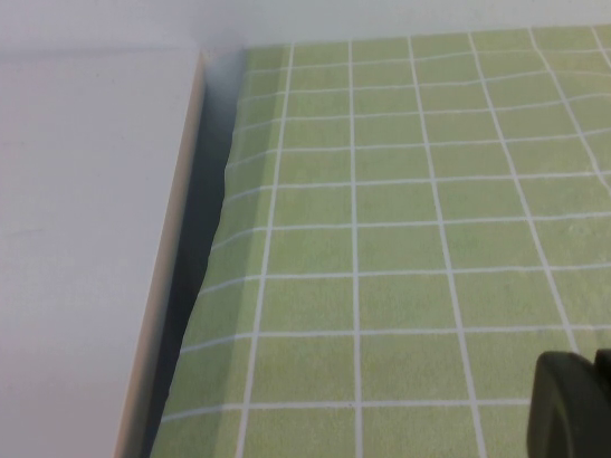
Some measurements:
> Give me the range from the camera to point <80, 382>.
Close to 312 millimetres.
> Camera distance of point <146, 76>?
Roughly 548 millimetres.
> Where along the depth axis is point <413, 452>, counting from the camera?
I'd say 270 millimetres.
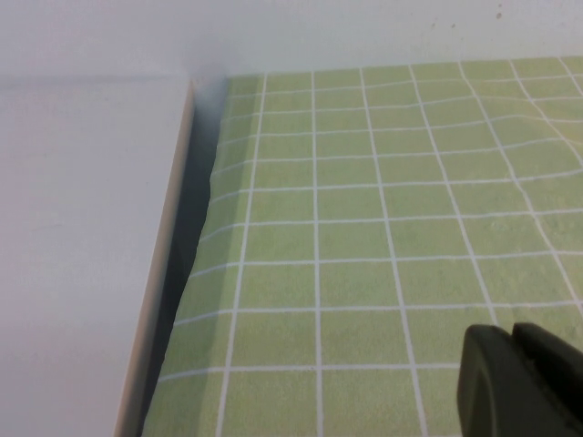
> Give me the range from the camera to point <372, 400>.
Close to 274 millimetres.
> Camera distance of point <116, 341>?
Roughly 312 millimetres.
> Where along the depth axis is point <332, 239>, counting from the camera?
I'd say 366 millimetres.
